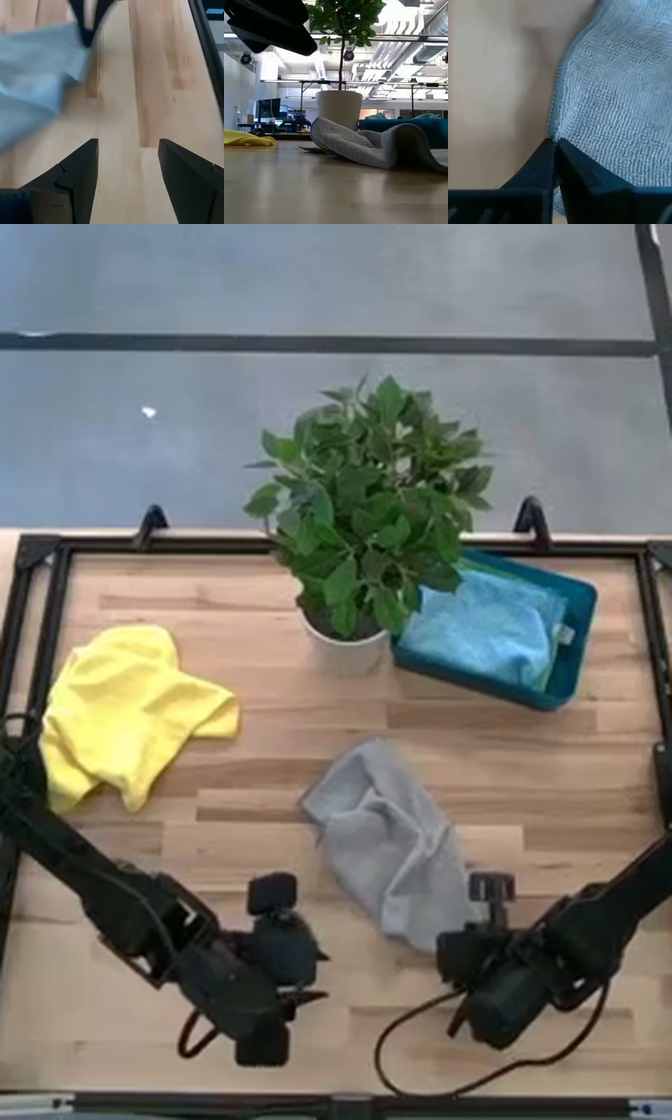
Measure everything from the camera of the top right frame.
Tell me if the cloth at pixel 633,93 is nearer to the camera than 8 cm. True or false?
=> False.
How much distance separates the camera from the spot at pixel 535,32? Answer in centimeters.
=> About 11.4 cm.
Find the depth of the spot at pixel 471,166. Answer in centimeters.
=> About 9.9 cm.
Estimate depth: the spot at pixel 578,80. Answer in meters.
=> About 0.116 m.
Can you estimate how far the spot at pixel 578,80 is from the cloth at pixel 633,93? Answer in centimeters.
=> About 3.4 cm.
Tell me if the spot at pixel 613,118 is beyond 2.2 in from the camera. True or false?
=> True.
